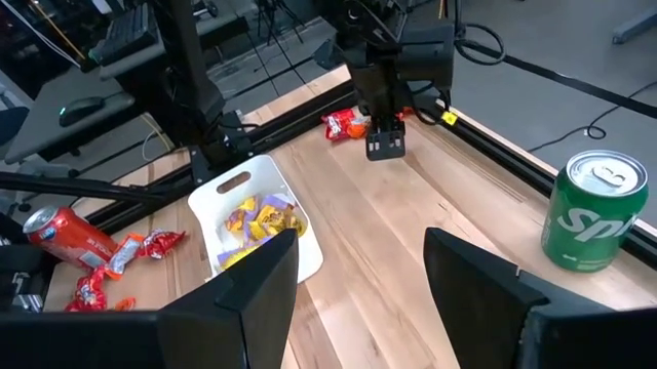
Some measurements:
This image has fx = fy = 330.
### Of the spot at (x=388, y=264) and the spot at (x=587, y=259), which has the smaller depth? Reply in plain English.
The spot at (x=587, y=259) is closer.

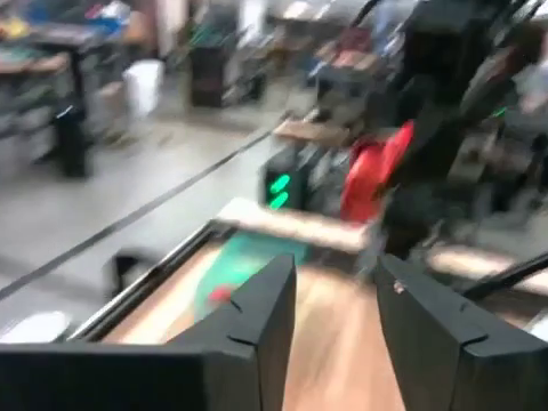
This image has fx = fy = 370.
### Of the spot at (x=95, y=160) and the spot at (x=257, y=298), which has the smaller depth? Reply in plain English.
The spot at (x=257, y=298) is closer.

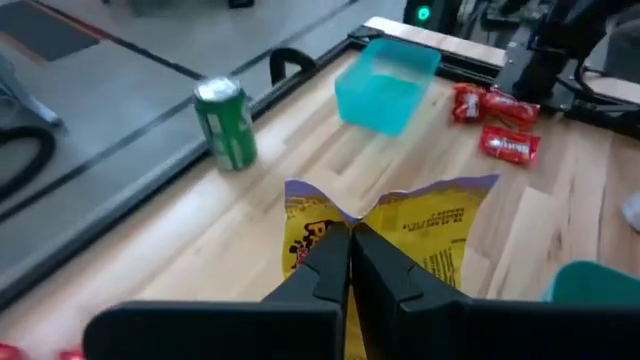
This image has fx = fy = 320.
### Of the spot at (x=221, y=41) and the spot at (x=485, y=70), which has the smaller depth? Reply in plain English.
The spot at (x=485, y=70) is closer.

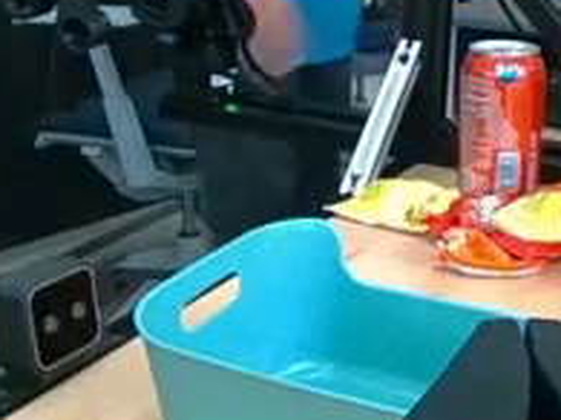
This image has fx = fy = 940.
### Of the spot at (x=102, y=240) and the spot at (x=453, y=119), which has the smaller depth? Reply in plain English.
The spot at (x=453, y=119) is closer.

